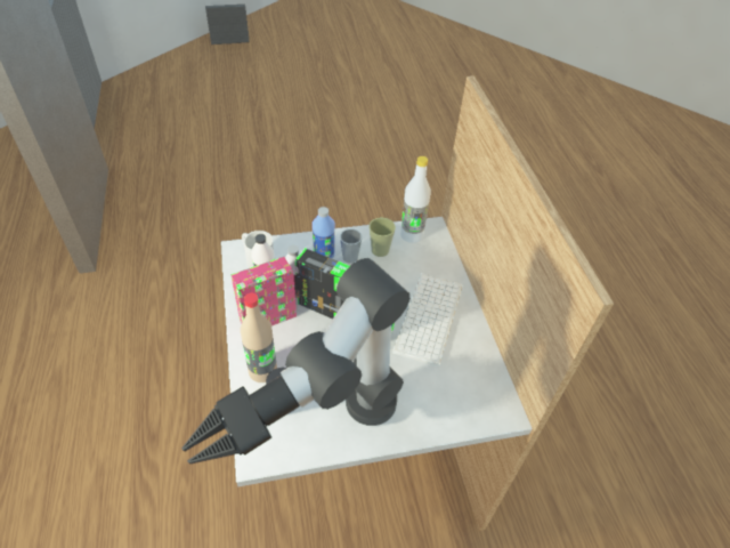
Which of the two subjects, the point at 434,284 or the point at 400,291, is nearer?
the point at 400,291

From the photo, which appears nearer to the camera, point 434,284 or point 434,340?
point 434,340

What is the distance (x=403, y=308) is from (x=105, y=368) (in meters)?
1.677

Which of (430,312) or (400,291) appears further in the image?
(430,312)

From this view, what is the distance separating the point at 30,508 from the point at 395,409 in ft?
4.569

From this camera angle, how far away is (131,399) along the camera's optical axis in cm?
227.9

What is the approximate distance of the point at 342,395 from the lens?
109.7cm

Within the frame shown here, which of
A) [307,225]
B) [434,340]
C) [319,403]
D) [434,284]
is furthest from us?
[307,225]

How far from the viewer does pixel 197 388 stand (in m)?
2.320

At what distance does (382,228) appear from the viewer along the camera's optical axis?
1.831 m

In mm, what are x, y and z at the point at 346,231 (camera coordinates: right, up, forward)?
(-57, 129, 1783)

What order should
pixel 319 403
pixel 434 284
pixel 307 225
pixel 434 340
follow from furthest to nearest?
pixel 307 225
pixel 434 284
pixel 434 340
pixel 319 403

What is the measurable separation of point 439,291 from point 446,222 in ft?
1.003

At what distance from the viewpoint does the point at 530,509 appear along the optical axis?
205.9cm

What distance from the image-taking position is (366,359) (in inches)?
50.08

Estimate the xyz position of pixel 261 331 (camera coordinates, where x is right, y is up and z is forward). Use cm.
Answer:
(-24.2, -13.5, 138.1)

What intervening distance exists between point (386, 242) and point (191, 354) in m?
1.096

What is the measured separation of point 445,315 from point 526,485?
0.853m

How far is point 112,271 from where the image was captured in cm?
270.5

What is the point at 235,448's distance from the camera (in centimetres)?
104.2

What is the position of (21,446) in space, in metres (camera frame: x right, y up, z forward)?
(-1.245, -0.626, 2.134)

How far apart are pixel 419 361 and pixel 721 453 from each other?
1432 mm

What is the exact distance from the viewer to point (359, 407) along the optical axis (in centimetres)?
145.2
